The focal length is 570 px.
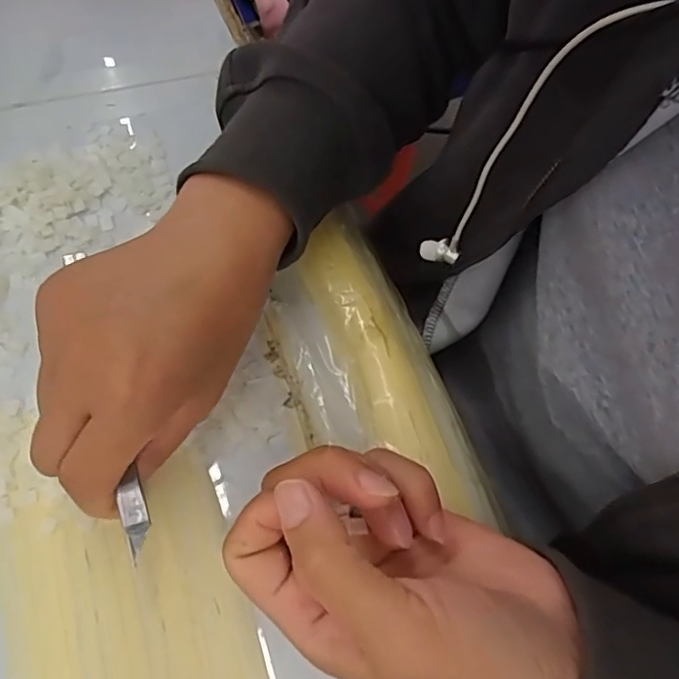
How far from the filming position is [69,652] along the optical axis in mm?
236

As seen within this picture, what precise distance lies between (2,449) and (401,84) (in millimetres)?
297

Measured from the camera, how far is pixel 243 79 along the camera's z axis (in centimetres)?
28.9

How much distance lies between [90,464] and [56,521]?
6.6 cm

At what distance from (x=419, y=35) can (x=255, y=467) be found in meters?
0.250

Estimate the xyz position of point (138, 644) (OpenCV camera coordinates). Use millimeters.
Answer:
(-88, 130, 244)

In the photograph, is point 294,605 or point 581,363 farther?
point 581,363

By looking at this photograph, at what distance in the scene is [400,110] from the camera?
1.143ft

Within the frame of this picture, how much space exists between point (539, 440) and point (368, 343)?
0.125 m

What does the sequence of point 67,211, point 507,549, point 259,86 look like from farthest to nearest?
point 67,211 > point 259,86 > point 507,549

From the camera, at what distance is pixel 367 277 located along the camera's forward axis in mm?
331

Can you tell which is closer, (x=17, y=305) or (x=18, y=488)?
(x=18, y=488)

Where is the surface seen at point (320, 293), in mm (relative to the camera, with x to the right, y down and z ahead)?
(-13, -27, 322)

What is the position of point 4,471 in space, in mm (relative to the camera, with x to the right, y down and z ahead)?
(-164, 63, 260)

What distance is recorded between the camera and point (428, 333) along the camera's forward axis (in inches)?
15.42

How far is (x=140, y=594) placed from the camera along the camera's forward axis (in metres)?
0.251

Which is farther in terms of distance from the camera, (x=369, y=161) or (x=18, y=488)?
(x=369, y=161)

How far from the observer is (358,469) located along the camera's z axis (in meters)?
0.223

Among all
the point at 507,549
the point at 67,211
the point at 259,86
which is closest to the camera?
the point at 507,549

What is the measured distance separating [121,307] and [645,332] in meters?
0.207

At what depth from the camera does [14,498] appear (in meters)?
0.257

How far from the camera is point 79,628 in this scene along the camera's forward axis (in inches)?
9.46

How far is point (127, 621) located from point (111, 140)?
28.0cm
